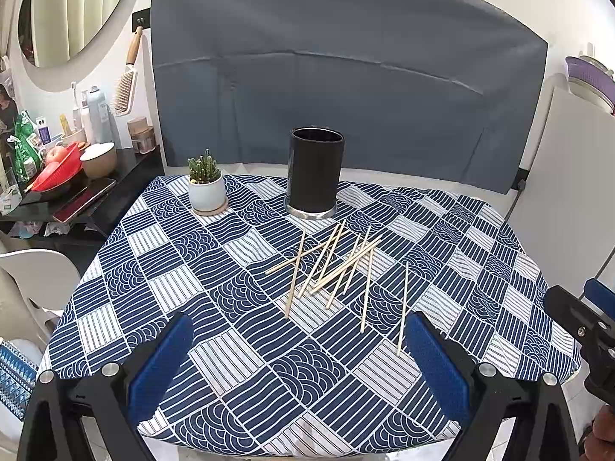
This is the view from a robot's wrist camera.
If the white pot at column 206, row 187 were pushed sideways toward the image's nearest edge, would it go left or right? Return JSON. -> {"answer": "left"}
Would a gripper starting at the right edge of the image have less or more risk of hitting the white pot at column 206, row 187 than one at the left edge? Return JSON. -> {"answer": "less"}
